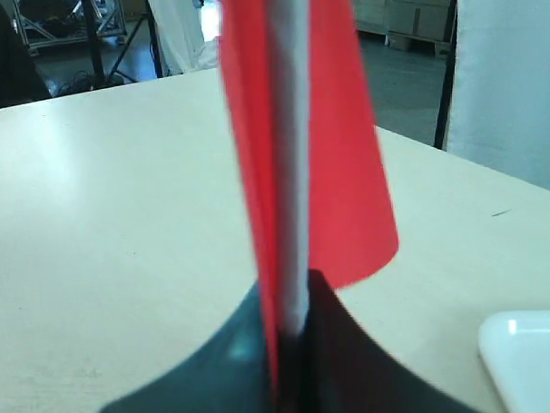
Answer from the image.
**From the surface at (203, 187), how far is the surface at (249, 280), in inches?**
6in.

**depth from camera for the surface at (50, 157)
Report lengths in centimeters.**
49cm.

